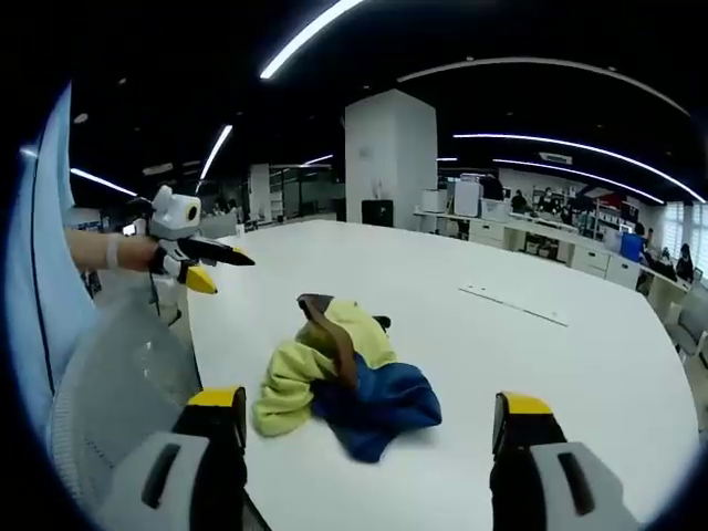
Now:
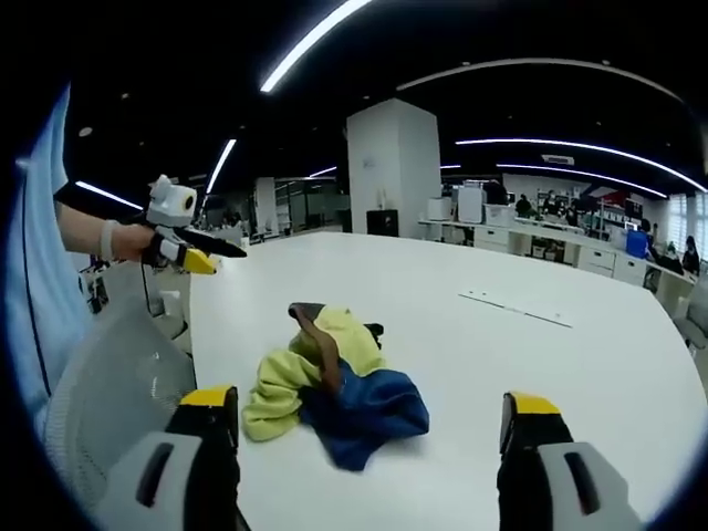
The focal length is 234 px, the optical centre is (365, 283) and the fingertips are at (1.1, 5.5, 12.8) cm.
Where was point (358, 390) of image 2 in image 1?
[374, 383]
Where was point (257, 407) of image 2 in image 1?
[268, 401]
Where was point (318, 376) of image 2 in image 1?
[332, 369]
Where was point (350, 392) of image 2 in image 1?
[366, 385]
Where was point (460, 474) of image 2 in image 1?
[470, 462]
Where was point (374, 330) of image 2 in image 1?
[382, 322]
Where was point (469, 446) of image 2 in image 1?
[477, 436]
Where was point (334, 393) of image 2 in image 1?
[352, 387]
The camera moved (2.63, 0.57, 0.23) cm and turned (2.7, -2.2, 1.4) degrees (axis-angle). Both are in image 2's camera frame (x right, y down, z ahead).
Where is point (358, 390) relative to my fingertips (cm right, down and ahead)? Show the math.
Match in image 1: (374, 383)
Lens distortion: small
Corrected for the turn = (374, 383) rotated by (-2.7, 2.2, -1.4) degrees = (386, 396)
Parallax in x = 386 - 358 = 28 px
Pixels from centre = 386 - 365 = 21 px
Depth = (focal length * move right - pixels from centre * move ahead) / parallax = (234 * 2.63 - 21 * 0.23) / 28 = (615.42 - 4.83) / 28 = 610.59 / 28 = 21.8 cm
Right of the camera: about -0.7 cm
Down from the camera: about 10.7 cm
From the fingertips = (right, down, depth) - fingertips = (-0.7, 10.7, 21.8) - (1.1, 5.5, 12.8) = (-1.8, 5.2, 9.0) cm
If I closed now, would that point be between the fingertips? no
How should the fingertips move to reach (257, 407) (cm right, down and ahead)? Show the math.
Match in image 1: (268, 401)
Lens distortion: too large to triangulate
Depth: about 20.9 cm
Right of the camera: about -11.7 cm
Down from the camera: about 13.5 cm
From the fingertips = (right, down, depth) - fingertips = (-11.7, 13.5, 20.9) - (1.1, 5.5, 12.8) = (-12.8, 8.0, 8.1) cm
If I closed now, would that point be between the fingertips? no
